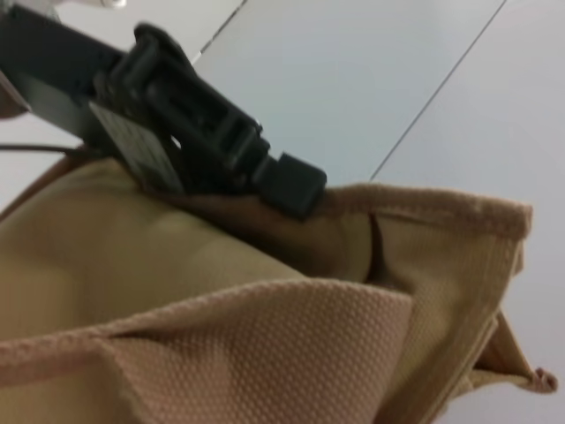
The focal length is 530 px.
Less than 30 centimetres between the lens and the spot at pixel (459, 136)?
no

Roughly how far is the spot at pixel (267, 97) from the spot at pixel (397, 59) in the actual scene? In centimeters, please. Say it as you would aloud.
nineteen centimetres

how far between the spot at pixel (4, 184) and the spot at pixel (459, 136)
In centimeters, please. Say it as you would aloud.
sixty-two centimetres

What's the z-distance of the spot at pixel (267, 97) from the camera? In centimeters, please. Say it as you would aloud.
seventy-nine centimetres

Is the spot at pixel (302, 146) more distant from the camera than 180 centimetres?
no

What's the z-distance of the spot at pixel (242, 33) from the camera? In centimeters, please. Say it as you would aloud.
eighty-eight centimetres

